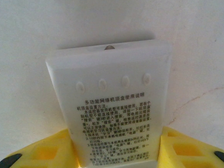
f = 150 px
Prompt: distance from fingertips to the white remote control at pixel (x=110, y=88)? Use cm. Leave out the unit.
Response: 4.7

